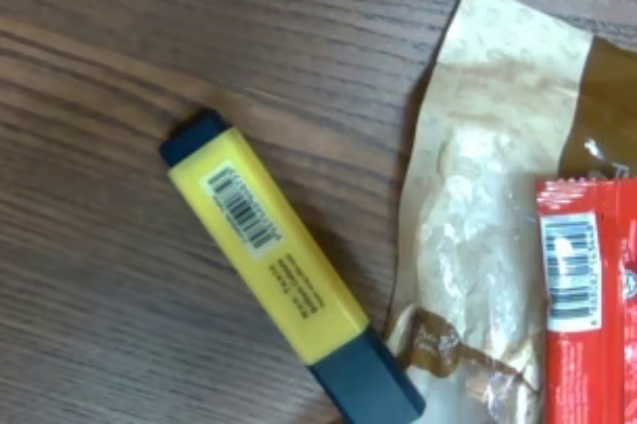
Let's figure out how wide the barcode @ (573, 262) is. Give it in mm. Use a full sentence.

To fit around the barcode @ (573, 262), the fingers should spread 15 mm.

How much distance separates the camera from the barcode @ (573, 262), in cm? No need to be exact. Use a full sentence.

The distance between the lens and the barcode @ (573, 262) is 19 cm.

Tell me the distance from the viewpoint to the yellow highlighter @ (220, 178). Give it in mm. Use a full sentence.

The distance between the lens and the yellow highlighter @ (220, 178) is 206 mm.

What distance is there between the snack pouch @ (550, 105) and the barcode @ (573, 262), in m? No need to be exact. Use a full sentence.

distance from the snack pouch @ (550, 105) to the barcode @ (573, 262) is roughly 0.05 m

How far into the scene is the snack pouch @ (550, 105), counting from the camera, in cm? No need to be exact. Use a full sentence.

From where the picture was taken, the snack pouch @ (550, 105) is about 20 cm away.

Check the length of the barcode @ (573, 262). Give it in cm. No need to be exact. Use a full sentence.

The physical length of the barcode @ (573, 262) comes to roughly 3 cm.

